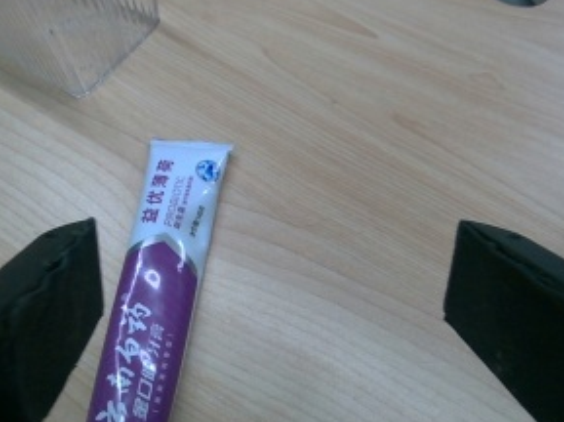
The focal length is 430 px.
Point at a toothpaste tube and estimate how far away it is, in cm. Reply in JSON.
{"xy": [139, 372], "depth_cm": 17.0}
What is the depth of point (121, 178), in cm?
23.1
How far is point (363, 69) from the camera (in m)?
0.265
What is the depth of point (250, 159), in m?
0.237
